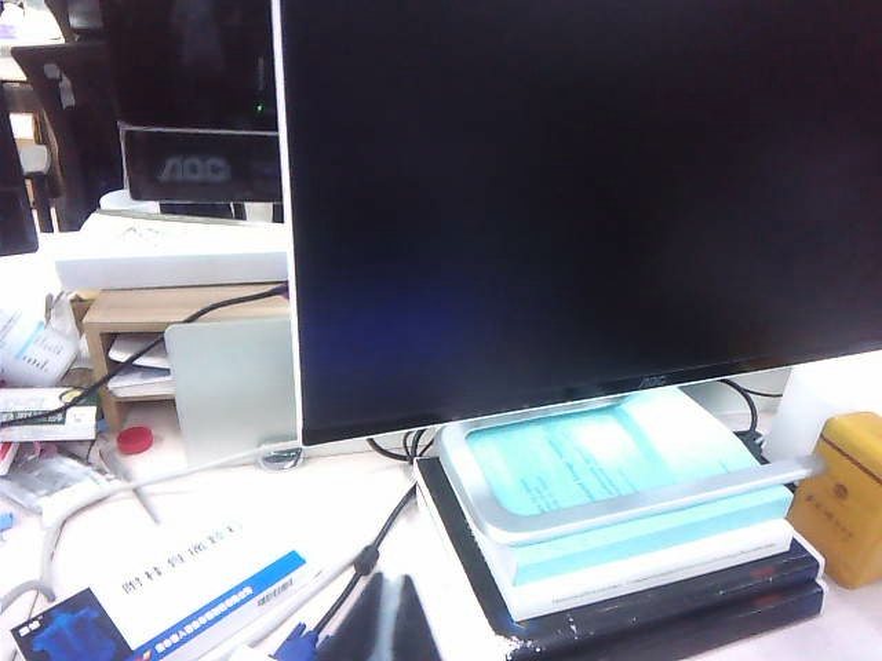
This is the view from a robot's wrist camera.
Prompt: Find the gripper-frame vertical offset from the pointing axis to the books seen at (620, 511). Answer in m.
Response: 0.271 metres down

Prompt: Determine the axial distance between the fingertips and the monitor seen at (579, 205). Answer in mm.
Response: around 301 millimetres

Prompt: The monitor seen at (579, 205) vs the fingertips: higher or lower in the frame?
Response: higher

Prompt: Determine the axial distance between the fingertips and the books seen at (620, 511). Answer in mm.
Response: around 288 millimetres

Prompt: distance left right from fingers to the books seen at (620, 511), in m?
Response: 0.134 metres right

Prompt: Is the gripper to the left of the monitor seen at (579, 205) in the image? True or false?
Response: true

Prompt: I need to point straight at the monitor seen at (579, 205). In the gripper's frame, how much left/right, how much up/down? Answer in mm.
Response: 82 millimetres right; 36 millimetres down

